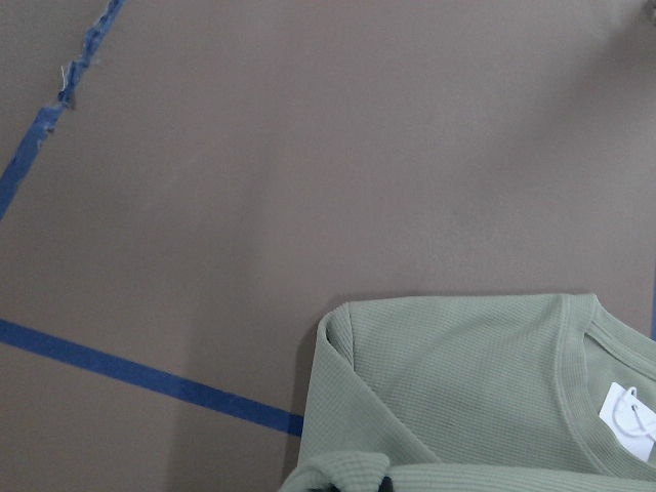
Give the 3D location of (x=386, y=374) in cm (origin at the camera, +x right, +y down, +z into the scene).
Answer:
(3.2, 7.0, 26.5)

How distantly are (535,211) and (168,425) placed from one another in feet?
0.845

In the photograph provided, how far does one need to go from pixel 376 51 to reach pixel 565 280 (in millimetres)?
195

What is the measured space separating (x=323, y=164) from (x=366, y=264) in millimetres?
66

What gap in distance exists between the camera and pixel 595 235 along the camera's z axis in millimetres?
325

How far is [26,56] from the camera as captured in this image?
25.8 centimetres

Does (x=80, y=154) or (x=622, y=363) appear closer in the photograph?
(x=80, y=154)

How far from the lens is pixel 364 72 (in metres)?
0.311

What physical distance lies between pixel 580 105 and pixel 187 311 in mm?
312

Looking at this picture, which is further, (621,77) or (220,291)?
(621,77)

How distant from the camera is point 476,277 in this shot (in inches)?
11.61

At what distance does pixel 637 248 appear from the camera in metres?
0.332

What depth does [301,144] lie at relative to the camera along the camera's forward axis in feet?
0.942

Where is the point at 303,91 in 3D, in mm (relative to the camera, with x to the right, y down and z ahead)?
(-15, -97, 296)

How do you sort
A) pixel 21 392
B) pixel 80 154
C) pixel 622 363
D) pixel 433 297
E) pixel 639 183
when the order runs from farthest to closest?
pixel 639 183
pixel 622 363
pixel 433 297
pixel 80 154
pixel 21 392

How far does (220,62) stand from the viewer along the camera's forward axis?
28.7cm

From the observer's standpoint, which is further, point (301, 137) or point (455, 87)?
point (455, 87)

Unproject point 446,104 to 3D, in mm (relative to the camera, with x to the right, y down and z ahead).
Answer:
(79, -97, 321)

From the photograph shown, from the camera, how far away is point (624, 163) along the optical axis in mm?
348

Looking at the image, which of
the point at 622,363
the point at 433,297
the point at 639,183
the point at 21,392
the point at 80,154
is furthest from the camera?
the point at 639,183

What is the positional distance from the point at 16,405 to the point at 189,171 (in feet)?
0.462

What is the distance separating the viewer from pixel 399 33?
0.325 metres

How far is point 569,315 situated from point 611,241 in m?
0.069
